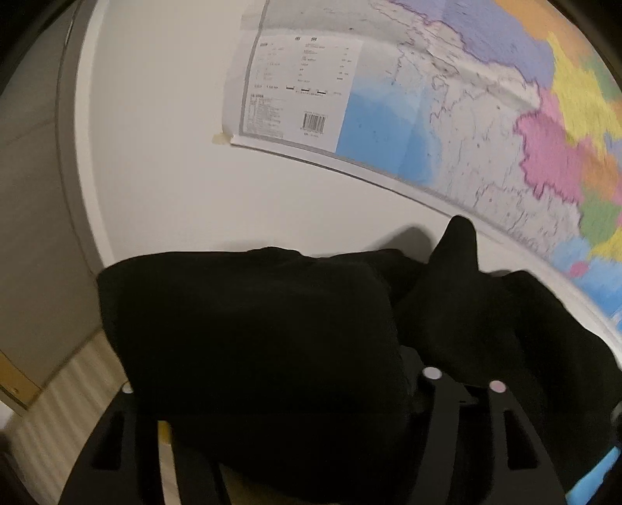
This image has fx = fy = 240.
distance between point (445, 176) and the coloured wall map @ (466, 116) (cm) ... 7
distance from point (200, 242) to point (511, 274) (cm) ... 51
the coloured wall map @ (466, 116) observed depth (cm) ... 16
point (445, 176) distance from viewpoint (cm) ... 20
